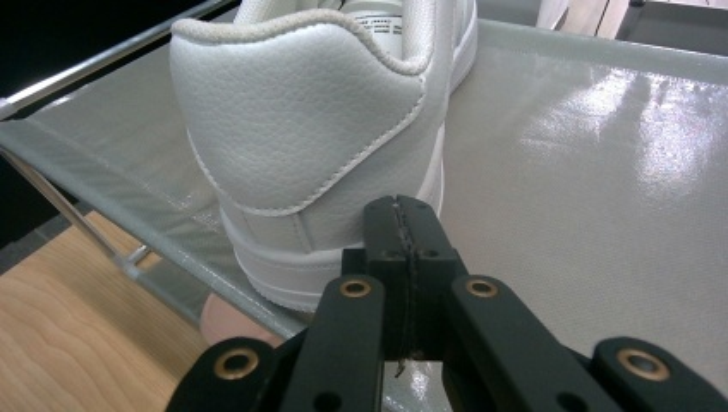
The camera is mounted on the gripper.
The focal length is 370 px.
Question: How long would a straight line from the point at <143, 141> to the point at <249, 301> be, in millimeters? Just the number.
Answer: 152

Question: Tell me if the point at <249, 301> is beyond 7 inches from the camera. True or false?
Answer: false

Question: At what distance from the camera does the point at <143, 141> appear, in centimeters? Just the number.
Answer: 22.5

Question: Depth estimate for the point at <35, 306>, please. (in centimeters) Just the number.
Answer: 36.9

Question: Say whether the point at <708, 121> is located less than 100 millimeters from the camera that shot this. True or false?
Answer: false

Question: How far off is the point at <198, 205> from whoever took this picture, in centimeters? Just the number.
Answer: 18.2

